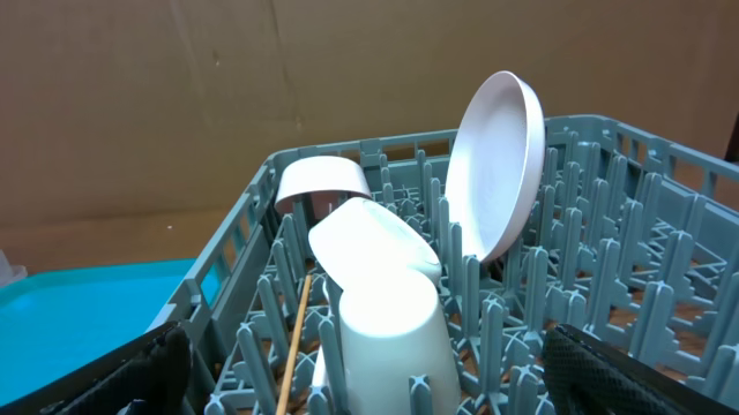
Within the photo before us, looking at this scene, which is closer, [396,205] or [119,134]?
[396,205]

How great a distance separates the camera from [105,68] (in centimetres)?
56.9

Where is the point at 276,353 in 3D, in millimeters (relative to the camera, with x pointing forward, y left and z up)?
(311, 75, -123)

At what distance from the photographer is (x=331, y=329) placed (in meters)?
0.231

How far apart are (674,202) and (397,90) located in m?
0.369

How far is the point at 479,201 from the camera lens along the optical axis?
38.8cm

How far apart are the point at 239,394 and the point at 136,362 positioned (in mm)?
242

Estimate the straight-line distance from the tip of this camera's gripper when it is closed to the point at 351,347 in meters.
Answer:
0.121

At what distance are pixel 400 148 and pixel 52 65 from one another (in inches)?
21.65

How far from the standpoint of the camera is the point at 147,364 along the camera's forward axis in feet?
0.252

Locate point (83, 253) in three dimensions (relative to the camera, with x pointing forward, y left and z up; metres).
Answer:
(0.572, 0.435, -0.073)

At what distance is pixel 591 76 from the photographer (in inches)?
21.33

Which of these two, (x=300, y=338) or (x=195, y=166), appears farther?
(x=195, y=166)

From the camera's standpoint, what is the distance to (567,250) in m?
0.337

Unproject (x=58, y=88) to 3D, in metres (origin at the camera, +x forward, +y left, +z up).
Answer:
(0.587, 0.487, 0.186)

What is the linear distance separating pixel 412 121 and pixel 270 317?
15.35 inches

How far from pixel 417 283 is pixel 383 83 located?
1.342 ft

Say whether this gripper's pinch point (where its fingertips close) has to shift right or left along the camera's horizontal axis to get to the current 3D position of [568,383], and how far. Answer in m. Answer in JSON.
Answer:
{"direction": "right", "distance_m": 0.046}

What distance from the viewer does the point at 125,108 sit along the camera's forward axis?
59.5 cm

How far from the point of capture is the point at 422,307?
204mm

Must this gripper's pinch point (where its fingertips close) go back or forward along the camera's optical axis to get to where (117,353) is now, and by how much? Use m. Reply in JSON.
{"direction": "back", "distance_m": 0.022}

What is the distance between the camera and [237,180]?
63.9 cm

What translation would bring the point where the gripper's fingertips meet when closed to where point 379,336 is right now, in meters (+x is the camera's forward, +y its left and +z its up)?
(0.099, -0.007, -0.033)

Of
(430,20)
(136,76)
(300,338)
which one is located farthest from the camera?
(136,76)

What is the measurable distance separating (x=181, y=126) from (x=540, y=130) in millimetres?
542

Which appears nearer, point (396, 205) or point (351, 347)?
point (351, 347)

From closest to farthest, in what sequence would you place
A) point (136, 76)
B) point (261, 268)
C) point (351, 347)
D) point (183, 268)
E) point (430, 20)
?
point (351, 347)
point (261, 268)
point (183, 268)
point (430, 20)
point (136, 76)
